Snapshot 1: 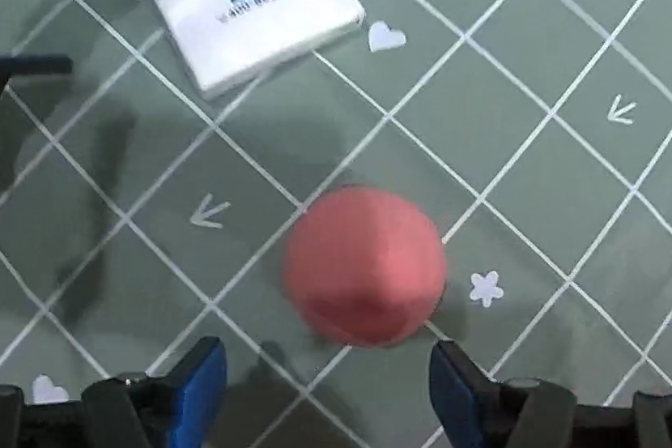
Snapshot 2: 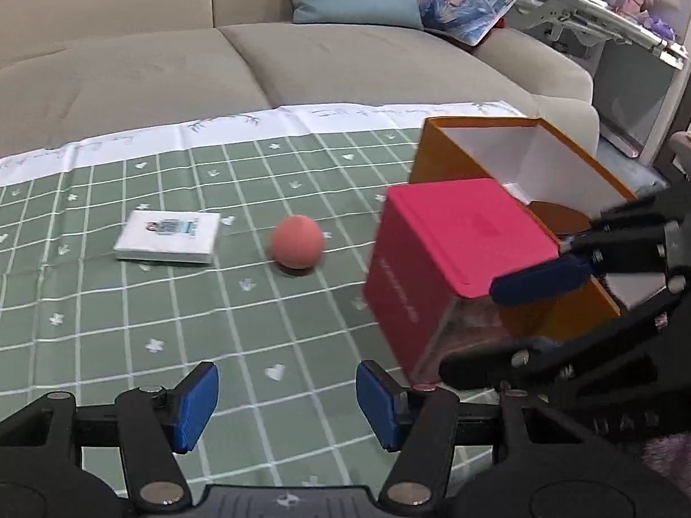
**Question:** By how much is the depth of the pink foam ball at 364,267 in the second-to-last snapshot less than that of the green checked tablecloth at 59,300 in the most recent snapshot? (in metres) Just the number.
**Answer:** 0.185

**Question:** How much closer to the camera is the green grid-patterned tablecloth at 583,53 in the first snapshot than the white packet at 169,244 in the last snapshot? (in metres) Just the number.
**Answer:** 0.159

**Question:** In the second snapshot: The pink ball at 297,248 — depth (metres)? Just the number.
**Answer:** 0.380

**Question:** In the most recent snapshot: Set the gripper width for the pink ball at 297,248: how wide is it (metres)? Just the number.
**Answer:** 0.054

